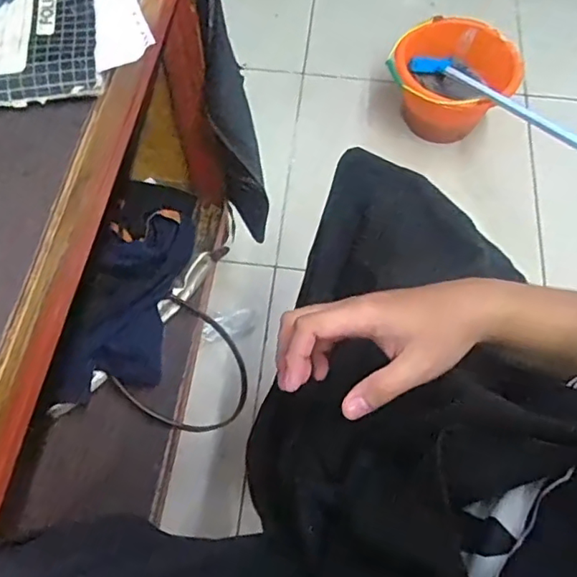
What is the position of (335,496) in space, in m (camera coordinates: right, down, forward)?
(0.036, 0.162, 0.452)

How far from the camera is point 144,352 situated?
951mm

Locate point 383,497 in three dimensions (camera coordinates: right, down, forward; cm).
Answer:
(6.4, 14.0, 38.9)

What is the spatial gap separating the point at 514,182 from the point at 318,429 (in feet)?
3.348

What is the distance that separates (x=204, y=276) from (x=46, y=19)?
0.599 m

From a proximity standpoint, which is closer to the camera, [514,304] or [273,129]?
[514,304]

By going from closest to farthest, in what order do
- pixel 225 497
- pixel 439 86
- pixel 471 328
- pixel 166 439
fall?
1. pixel 471 328
2. pixel 166 439
3. pixel 225 497
4. pixel 439 86

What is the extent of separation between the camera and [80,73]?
432 mm

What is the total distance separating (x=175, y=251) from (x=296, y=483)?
0.546 metres

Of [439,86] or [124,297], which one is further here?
[439,86]

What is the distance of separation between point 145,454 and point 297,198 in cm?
77.9

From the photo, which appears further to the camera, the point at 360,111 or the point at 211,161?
the point at 360,111

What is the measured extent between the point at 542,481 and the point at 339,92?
131.7 centimetres

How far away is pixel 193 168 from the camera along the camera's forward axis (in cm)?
104.4

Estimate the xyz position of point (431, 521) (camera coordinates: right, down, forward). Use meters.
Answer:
(0.085, 0.138, 0.346)

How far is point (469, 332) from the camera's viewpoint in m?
0.412

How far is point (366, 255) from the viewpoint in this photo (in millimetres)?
581

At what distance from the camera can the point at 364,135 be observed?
1464mm

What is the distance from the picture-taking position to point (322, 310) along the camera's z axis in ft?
1.338

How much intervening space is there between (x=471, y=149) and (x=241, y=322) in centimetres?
71.0

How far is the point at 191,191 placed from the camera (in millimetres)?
1093

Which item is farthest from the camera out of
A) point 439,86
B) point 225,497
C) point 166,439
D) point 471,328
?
point 439,86

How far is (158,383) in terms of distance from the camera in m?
0.956
